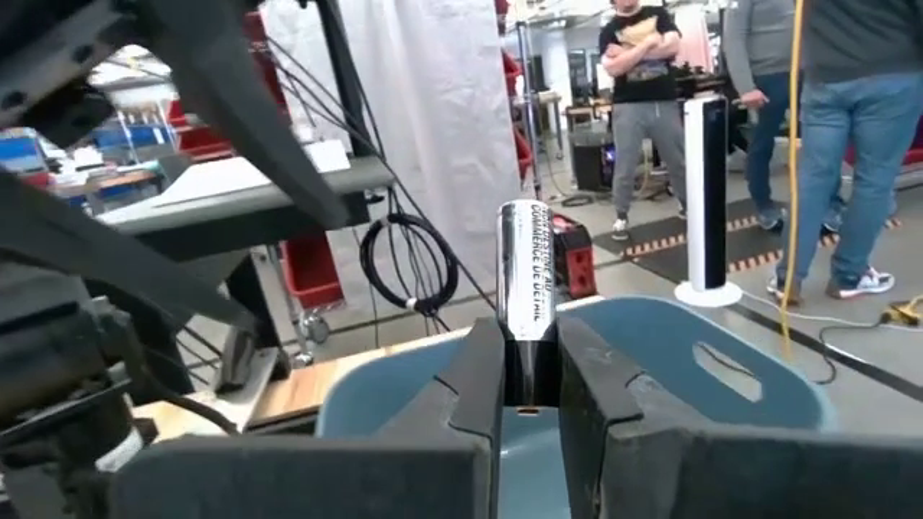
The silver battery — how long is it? ~1.9 inches.
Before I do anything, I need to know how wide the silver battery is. ~0.5 inches.
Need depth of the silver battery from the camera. ~4.3 inches.
